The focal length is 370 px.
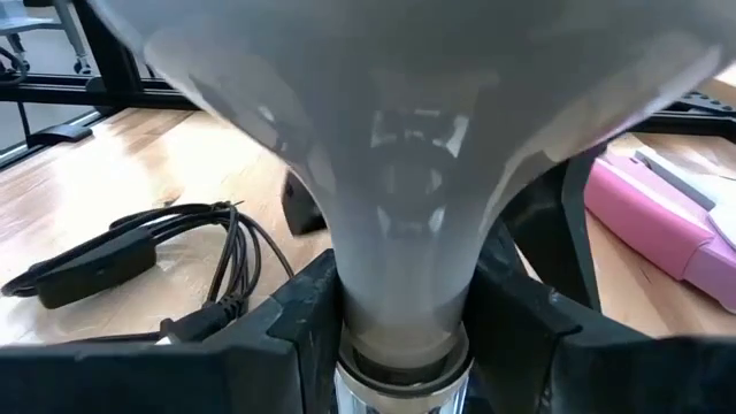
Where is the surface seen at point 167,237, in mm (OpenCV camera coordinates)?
(-133, 21, 250)

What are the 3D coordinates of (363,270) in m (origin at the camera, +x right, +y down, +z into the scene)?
(0.000, 0.014, 0.080)

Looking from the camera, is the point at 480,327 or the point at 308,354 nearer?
the point at 308,354

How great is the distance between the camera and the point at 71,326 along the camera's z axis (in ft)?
0.65

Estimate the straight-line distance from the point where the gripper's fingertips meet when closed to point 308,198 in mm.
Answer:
49

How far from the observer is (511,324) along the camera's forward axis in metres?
0.07

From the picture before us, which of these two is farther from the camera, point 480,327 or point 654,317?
point 654,317

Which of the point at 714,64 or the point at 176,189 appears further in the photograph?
the point at 176,189

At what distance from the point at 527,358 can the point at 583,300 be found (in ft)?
0.37

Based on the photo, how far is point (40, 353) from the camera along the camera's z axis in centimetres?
3.5

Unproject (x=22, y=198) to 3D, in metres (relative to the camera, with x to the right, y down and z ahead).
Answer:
(-0.274, -0.006, 0.296)

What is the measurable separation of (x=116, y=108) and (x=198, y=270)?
0.36m

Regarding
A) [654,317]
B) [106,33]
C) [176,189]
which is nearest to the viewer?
[654,317]

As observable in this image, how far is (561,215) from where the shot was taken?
0.17 metres

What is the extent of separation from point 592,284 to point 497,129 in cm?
14.0

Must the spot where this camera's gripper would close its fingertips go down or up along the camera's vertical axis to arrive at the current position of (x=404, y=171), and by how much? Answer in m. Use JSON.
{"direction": "up", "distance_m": 0.024}

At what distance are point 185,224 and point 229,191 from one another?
5.9cm

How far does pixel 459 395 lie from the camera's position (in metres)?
0.10

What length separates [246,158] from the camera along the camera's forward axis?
0.36m

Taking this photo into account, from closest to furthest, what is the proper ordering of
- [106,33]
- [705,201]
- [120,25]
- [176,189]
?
1. [120,25]
2. [705,201]
3. [176,189]
4. [106,33]

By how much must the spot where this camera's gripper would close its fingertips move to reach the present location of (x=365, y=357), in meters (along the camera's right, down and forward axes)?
(-0.011, 0.018, -0.018)

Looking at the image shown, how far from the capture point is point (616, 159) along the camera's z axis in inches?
11.67

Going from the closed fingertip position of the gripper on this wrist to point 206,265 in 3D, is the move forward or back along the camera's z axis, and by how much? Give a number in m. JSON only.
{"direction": "forward", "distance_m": 0.129}

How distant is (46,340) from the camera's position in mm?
190

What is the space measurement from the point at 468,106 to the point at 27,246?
0.31 meters

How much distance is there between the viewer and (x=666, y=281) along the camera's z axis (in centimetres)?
22.3

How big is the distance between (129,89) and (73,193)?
0.22 meters
